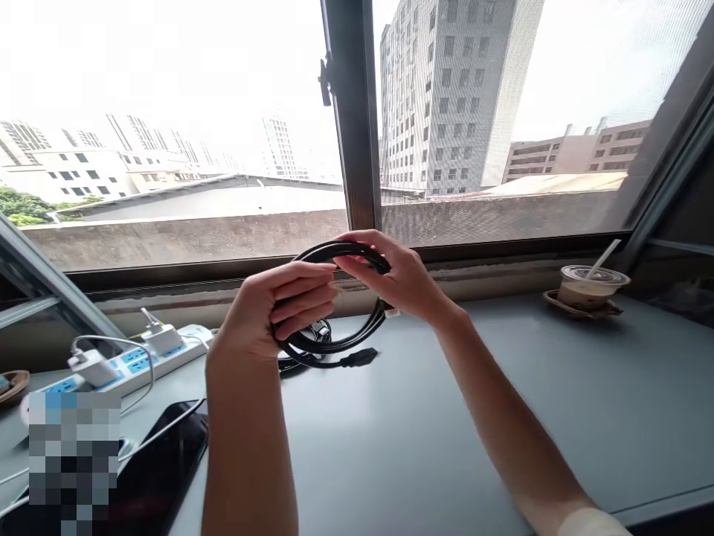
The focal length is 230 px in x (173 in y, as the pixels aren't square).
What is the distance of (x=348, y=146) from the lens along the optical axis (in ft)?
1.310

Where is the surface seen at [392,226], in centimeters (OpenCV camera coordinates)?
(29.0, -45.2, 190.4)

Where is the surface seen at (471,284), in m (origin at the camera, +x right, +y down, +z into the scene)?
(0.286, 0.056, 0.571)

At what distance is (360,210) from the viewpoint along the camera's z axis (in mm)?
462

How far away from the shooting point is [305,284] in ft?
0.537

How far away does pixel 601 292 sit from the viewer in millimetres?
419

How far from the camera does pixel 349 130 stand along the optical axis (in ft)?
1.275

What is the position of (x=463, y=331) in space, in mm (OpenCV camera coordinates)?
(91, 72, 196)

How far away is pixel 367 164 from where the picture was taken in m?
0.417

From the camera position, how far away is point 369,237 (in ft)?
0.695

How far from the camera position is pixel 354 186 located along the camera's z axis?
437 millimetres

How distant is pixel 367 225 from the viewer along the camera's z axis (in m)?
0.482
